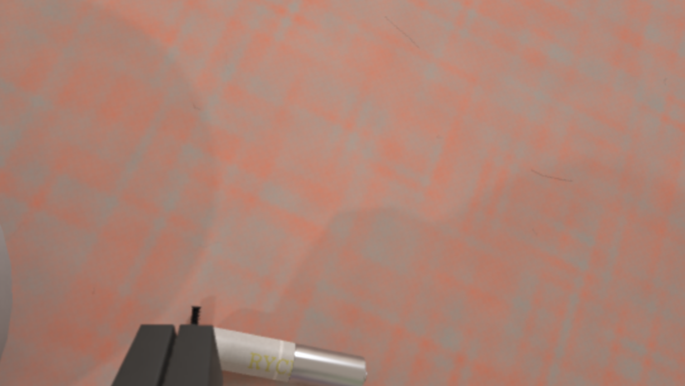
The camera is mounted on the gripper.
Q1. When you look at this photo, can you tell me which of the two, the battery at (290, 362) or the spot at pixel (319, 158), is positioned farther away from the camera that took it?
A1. The spot at pixel (319, 158).

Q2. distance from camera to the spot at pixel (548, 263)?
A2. 18.5cm.

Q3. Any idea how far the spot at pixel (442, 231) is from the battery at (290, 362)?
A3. 6.4cm.

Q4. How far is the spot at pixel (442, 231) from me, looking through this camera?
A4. 18.0cm.

